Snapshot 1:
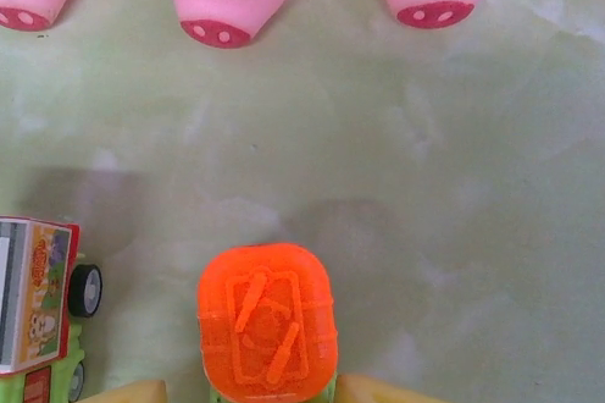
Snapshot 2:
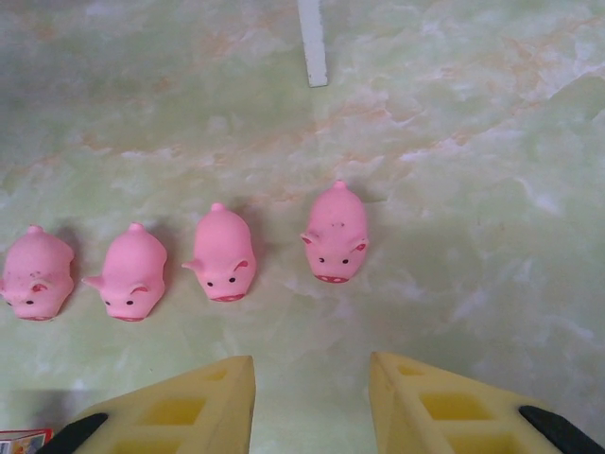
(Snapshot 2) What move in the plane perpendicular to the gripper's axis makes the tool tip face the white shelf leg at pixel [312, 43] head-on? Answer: Right 0.2 centimetres, then up 8.0 centimetres.
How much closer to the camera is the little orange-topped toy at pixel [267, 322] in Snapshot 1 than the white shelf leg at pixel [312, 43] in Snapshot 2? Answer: 12.1 centimetres.
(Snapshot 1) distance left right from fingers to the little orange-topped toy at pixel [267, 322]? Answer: Right 0.3 centimetres.
